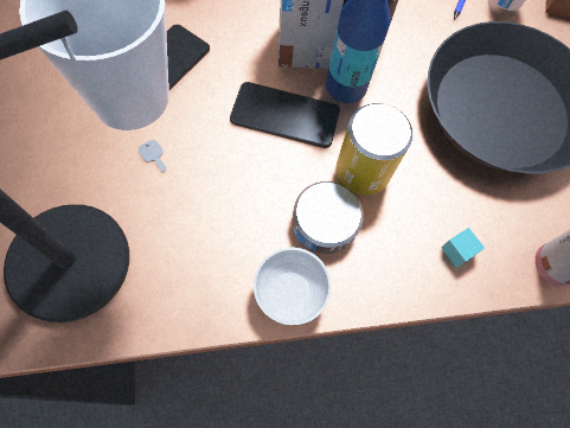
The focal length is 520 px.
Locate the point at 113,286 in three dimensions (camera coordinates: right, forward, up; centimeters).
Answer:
(-19.6, 60.4, -8.1)

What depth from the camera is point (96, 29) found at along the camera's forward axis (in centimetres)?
38.2

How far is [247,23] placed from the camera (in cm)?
76.2

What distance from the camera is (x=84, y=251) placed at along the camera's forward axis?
61.6 cm

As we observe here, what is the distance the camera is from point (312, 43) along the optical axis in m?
0.688

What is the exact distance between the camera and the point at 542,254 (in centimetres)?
64.0

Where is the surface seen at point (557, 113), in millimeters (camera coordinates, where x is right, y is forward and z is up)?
(385, 730, 143)

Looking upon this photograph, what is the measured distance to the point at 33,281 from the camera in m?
0.601

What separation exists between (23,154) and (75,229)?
135mm

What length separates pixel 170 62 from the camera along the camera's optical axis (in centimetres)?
72.1

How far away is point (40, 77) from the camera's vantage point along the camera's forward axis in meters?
0.711

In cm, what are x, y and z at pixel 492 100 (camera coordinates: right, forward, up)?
(29.4, 73.2, 16.2)

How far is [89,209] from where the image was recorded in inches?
24.97
